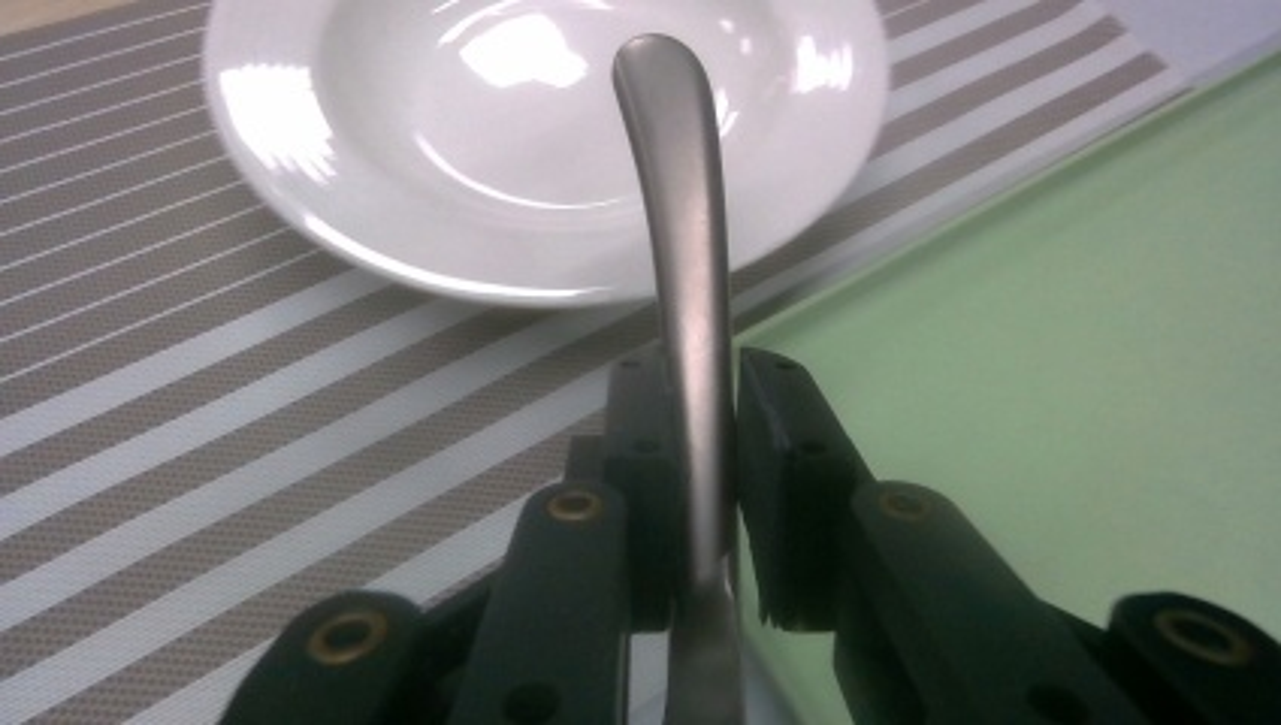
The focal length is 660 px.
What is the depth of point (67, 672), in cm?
15.1
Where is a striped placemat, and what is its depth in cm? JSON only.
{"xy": [285, 427], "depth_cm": 17.9}
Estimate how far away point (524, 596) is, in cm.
5.7
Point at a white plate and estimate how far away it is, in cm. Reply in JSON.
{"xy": [421, 122], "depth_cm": 22.1}
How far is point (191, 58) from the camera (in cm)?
23.2
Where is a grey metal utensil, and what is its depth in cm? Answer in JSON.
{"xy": [660, 80], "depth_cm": 11.5}
